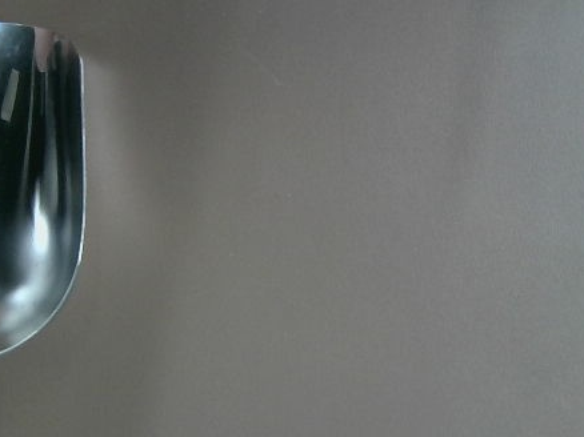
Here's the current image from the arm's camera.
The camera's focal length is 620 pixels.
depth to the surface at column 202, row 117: 29.2 centimetres
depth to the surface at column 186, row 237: 29.8 centimetres
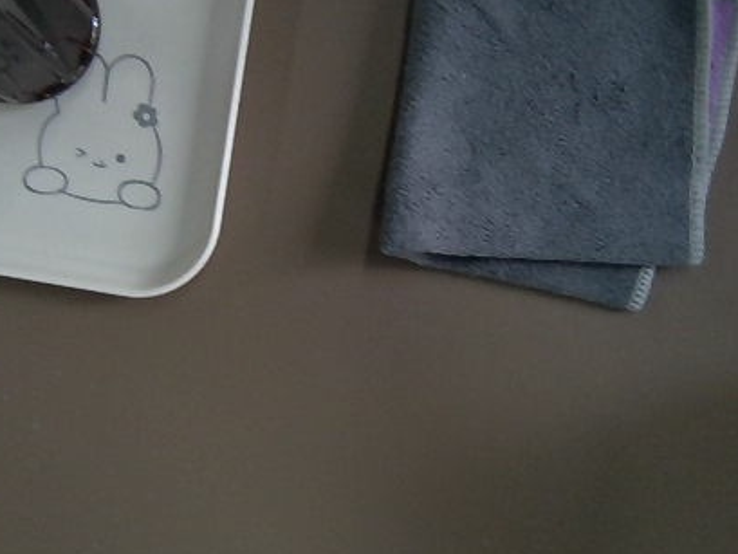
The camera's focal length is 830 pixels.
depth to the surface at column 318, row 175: 35.0 centimetres
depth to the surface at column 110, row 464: 36.5 centimetres
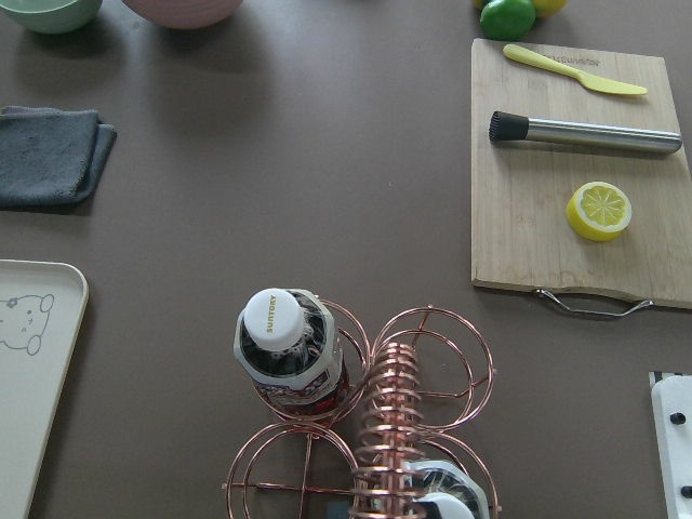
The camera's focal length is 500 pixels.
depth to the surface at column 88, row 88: 59.8 centimetres
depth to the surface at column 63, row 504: 41.5 centimetres
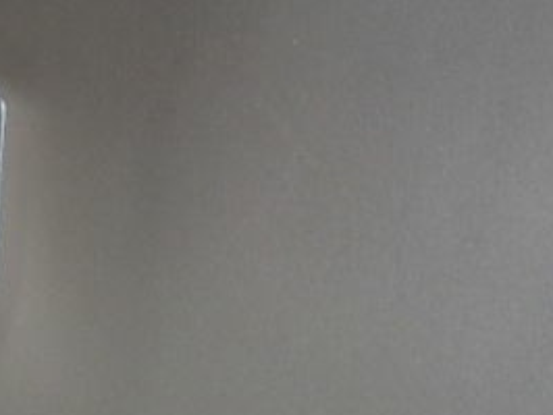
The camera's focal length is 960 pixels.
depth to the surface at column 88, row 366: 27.6 centimetres
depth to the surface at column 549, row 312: 29.5 centimetres
